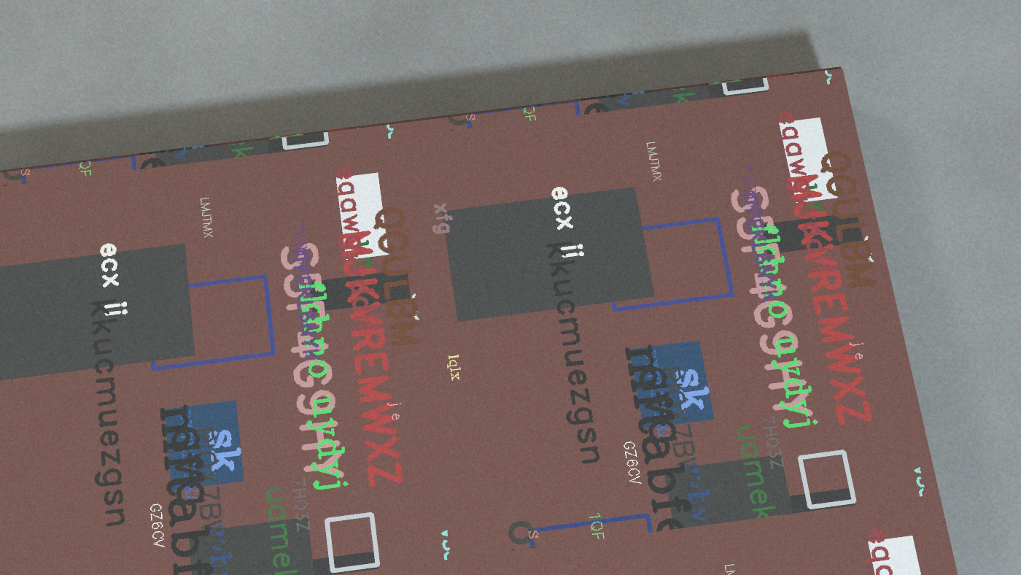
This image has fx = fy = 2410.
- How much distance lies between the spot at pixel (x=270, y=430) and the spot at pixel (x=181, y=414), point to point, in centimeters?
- 1.6 centimeters.
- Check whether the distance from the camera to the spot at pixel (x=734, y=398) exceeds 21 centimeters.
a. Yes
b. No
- a
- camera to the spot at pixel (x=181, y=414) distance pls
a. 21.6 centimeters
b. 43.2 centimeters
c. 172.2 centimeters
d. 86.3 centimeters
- b
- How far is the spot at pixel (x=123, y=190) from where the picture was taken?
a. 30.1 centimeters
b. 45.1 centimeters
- b
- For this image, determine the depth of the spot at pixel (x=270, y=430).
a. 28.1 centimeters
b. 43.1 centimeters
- b
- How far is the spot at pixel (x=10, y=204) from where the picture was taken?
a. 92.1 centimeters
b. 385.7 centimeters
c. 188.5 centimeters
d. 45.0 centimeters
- d
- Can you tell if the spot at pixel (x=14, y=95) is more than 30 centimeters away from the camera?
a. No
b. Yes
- b
